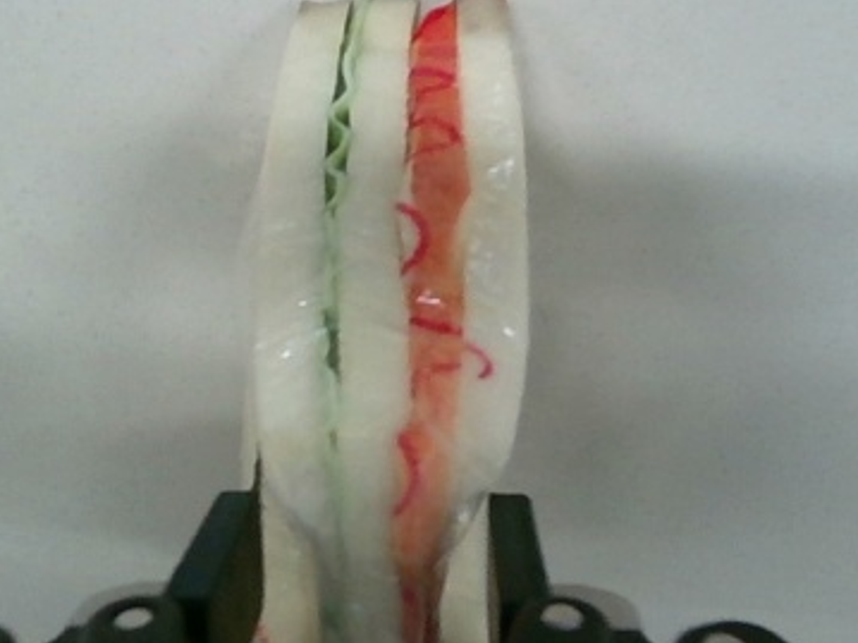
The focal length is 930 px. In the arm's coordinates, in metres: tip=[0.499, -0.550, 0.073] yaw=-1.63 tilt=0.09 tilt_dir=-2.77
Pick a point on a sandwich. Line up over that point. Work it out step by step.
Sandwich: pixel (393, 397)
Spot straight below the gripper: (377, 538)
Error right in the image ≈ 0.003 m
Error up in the image ≈ 0.030 m
Image right, in the arm's axes = (cos(yaw), sin(yaw)) = (cos(-1.63), sin(-1.63)) = (-0.059, -0.998)
Image up, in the arm's axes = (-sin(yaw), cos(yaw)) = (0.998, -0.059)
Move = error right × image right + error up × image up = 0.003 × (-0.059, -0.998) + 0.030 × (0.998, -0.059) = (0.030, -0.005) m
Target = tip + move = (0.499, -0.550) + (0.030, -0.005) = (0.529, -0.555) m
Distance to move = √(0.030² + (-0.005)²) = 0.030 m
Lined up already (within 0.02 m)? 0.030 ≥ 0.02, so no
